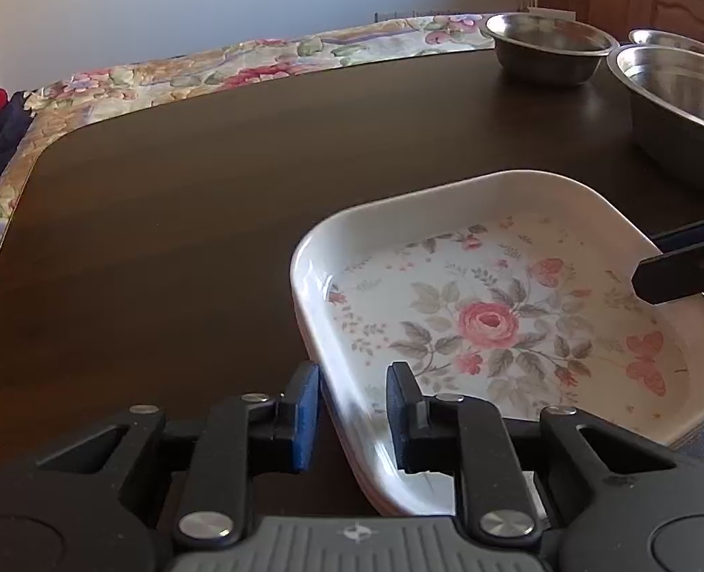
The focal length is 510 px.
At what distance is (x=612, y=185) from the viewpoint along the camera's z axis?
0.292 m

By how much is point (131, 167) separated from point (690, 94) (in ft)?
1.451

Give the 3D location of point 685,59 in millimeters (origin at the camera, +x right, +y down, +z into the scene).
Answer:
(273, -181, 319)

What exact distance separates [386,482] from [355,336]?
7.0cm

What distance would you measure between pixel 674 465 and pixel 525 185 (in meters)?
0.189

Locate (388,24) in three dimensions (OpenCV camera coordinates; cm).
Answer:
(10.5, -75.1, 132.9)

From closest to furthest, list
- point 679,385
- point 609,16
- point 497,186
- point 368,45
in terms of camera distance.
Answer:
point 679,385 → point 497,186 → point 368,45 → point 609,16

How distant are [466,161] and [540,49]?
146 mm

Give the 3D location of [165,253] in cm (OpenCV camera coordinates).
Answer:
(-10.2, -1.7, 26.6)

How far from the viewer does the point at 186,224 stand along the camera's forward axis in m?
0.284

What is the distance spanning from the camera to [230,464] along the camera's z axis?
0.253 ft

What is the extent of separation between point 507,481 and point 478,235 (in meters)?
0.175

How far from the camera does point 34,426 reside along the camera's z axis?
186 mm

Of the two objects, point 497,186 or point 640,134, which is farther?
point 640,134

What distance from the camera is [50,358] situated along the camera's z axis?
0.214 m

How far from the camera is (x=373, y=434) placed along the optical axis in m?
0.155

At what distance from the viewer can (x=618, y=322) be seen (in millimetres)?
195

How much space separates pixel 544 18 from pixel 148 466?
504mm

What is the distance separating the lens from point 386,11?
1983 mm

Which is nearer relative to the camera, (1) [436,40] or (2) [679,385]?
(2) [679,385]

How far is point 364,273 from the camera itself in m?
0.218

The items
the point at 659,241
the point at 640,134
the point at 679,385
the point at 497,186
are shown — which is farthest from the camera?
the point at 640,134

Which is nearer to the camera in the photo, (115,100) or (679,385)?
(679,385)
